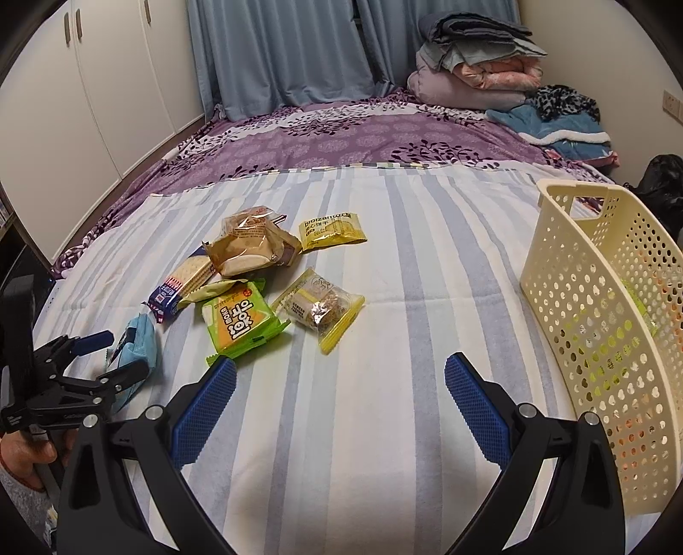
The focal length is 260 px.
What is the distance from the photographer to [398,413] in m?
0.164

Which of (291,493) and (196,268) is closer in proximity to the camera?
(291,493)

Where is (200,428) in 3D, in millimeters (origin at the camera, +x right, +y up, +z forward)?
(-48, -51, 71)

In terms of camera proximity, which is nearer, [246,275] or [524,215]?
[246,275]

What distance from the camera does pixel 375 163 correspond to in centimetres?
59.2

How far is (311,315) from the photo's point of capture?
0.208 m

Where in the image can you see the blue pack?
(137, 354)

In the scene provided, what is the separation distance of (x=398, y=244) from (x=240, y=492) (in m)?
0.278

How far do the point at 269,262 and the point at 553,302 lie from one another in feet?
0.821

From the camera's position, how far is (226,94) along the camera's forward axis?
1087 millimetres

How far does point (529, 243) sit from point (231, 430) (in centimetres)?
36.2

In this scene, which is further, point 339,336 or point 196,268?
point 196,268

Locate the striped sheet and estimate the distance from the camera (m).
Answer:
[384,256], 0.272 m

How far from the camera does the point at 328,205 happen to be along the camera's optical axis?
0.365 meters

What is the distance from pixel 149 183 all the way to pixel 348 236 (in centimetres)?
97.0

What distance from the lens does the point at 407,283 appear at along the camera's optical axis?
241 millimetres

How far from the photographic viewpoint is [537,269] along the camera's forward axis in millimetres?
181

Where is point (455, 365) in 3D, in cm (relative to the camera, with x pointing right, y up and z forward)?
(4.8, -3.5, 9.9)

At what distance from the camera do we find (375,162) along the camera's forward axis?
0.623 meters
